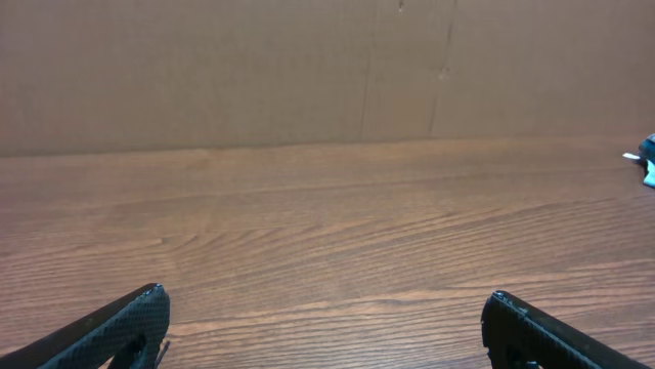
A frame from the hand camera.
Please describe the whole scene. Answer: A mostly bare wooden surface with visible grain stretches in front of a plain brown, cardboard-like backdrop. Two dark gripper fingers reach in from the lower corners, and a small blue and teal item is partly visible at the right edge.
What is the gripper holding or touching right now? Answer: The gripper doesn't appear to be holding anything, as its jaws are apart with nothing visible between them.
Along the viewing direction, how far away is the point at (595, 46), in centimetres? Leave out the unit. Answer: 65.0
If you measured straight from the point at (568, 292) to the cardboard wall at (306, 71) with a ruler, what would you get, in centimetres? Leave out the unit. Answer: 47.4
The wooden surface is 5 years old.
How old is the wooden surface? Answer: The wooden surface is 5 years old.
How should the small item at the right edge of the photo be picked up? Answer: Move the gripper to the right until the whole item is in view, then close the jaws on it gently.
